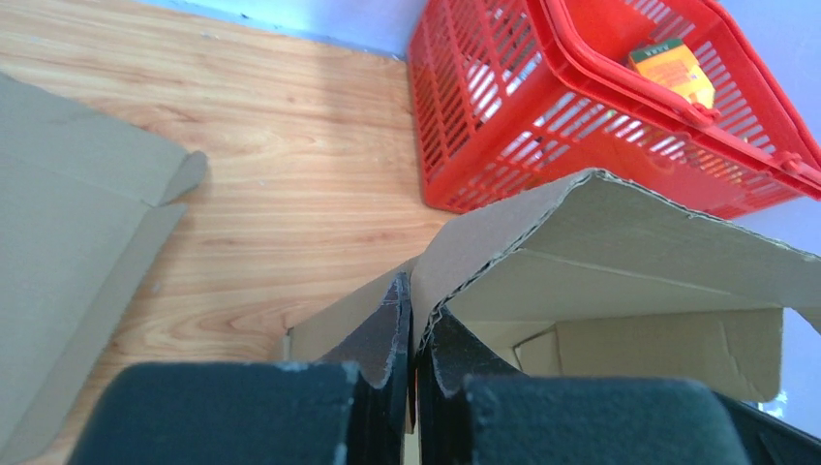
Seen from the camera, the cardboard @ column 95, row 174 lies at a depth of 31.2 centimetres.
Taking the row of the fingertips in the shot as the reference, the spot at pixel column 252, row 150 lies above it.
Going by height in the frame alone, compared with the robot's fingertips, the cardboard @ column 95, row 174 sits higher.
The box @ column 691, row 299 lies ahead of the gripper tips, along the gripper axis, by 4.6 centimetres.
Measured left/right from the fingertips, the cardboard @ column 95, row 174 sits 24.2 centimetres to the left.
